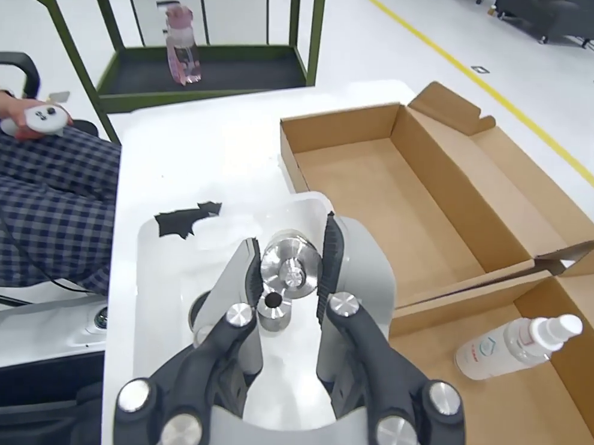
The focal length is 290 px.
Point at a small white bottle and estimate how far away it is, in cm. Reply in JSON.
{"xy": [520, 344], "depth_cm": 21.7}
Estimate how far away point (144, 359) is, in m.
0.236
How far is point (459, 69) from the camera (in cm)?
201.9
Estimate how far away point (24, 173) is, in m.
0.512
